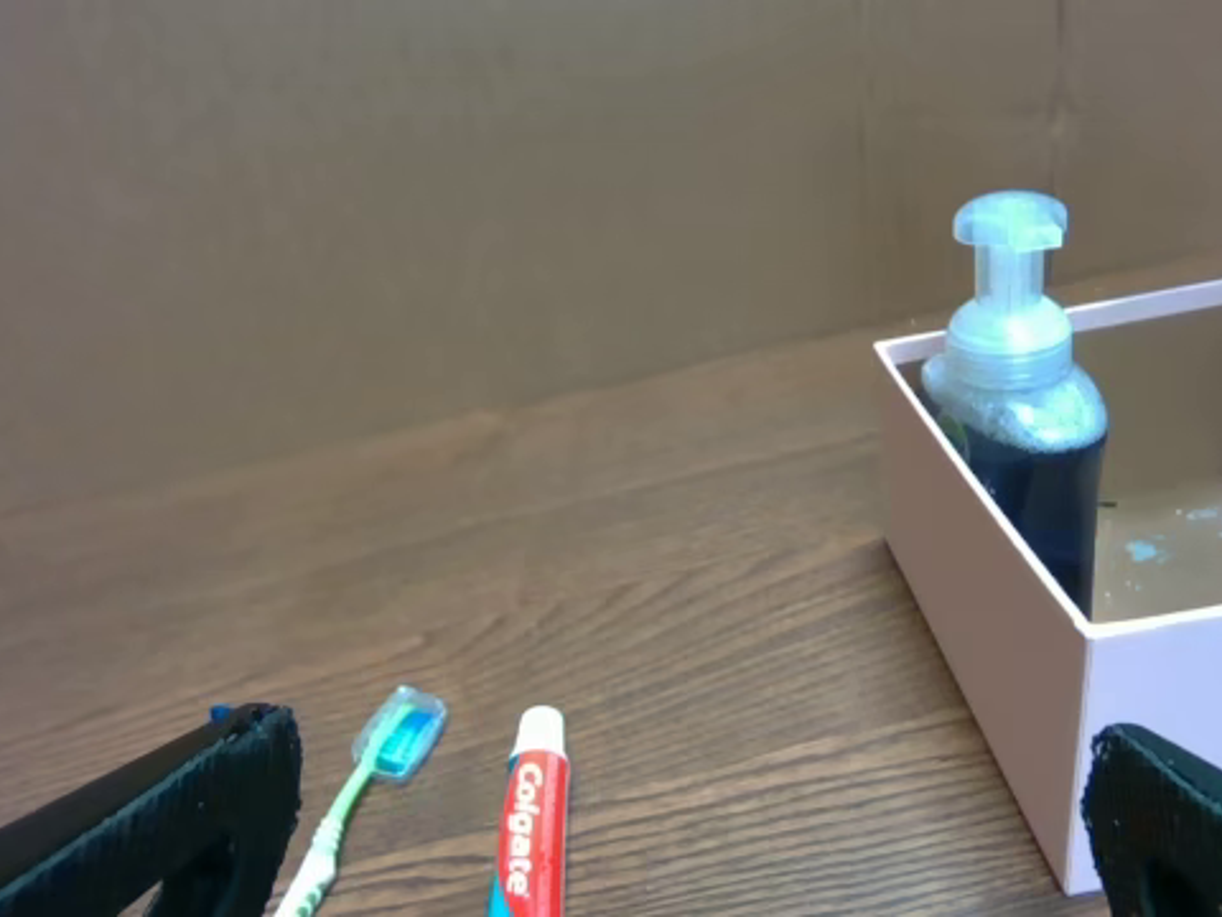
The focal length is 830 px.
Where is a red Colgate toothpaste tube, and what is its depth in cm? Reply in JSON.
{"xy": [530, 785], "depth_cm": 28.1}
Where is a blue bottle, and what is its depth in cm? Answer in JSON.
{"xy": [1011, 396], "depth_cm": 27.6}
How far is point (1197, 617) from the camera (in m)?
0.18
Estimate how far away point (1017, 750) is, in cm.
25.7
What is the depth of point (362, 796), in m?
0.32
